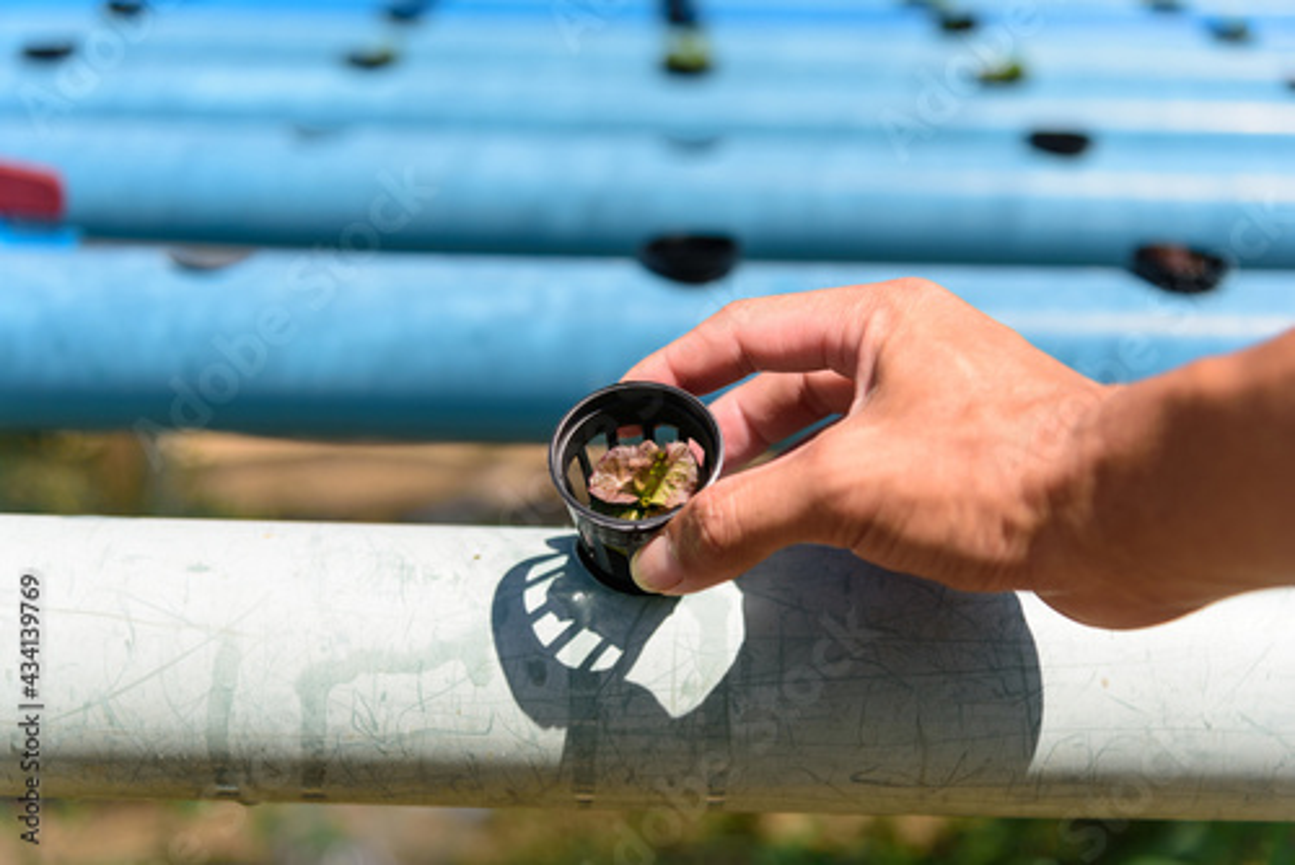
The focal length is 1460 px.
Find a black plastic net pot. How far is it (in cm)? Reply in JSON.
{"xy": [612, 431], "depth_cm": 38.6}
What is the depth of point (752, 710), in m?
0.354
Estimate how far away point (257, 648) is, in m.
0.355
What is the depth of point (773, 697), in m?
0.354
